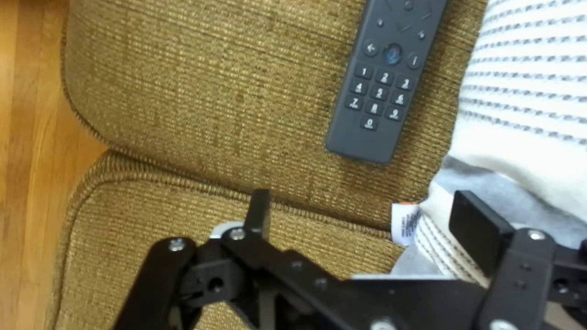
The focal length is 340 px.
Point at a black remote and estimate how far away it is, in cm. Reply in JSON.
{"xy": [396, 31], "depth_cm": 19.3}
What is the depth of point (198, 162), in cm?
25.5
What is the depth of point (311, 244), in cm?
25.7
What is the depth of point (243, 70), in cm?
21.9
